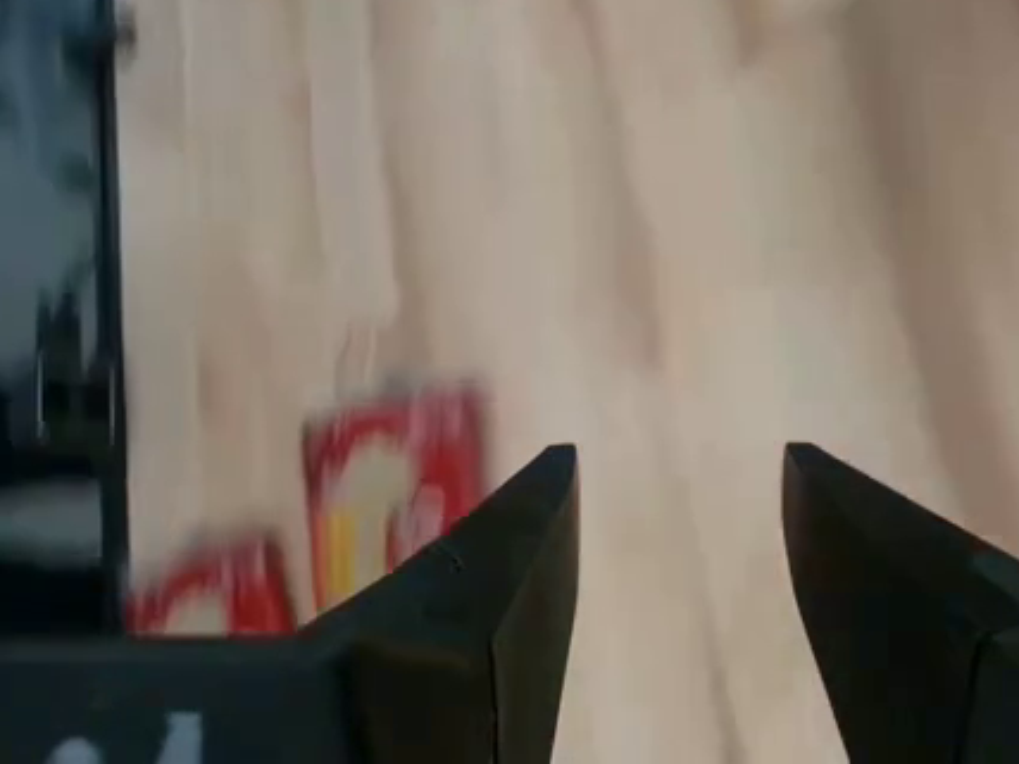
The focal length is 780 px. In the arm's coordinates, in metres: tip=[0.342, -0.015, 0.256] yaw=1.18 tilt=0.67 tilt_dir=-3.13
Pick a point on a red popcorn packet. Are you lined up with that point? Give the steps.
Red popcorn packet: pixel (222, 593)
Going straight down, the gripper lands at: (809, 517)
Offset right in the picture ≈ -0.308 m
Offset up in the picture ≈ -0.039 m
Picture right, in the arm's axes = (cos(yaw), sin(yaw)) = (cos(1.18), sin(1.18)) = (0.381, 0.925)
Picture up, in the arm's axes = (-sin(yaw), cos(yaw)) = (-0.925, 0.381)
Move = offset right × picture right + offset up × picture up = -0.308 × (0.381, 0.925) + (-0.039) × (-0.925, 0.381) = (-0.081, -0.300) m
Goal = tip + move = (0.342, -0.015) + (-0.081, -0.300) = (0.261, -0.315) m
Length of the move = √((-0.081)² + (-0.300)²) = 0.311 m
Lined up (within 0.02 m)? 0.311 ≥ 0.02, so no
